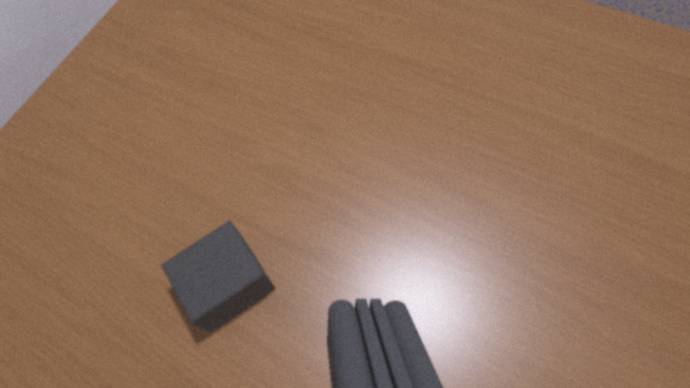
remaining TCP advance to the block at (217, 277) - 20.6 centimetres
the block at (217, 277) sideways distance from gripper - 6.8 centimetres to the left
fingertip-to-pixel (411, 39) displacement - 9.1 centimetres to the right, 7.3 centimetres up, 37.0 centimetres forward
pixel (441, 179) depth from viewpoint - 37.6 centimetres
fingertip-to-pixel (644, 147) lateral offset - 25.3 centimetres to the right
pixel (644, 147) depth value - 36.5 centimetres
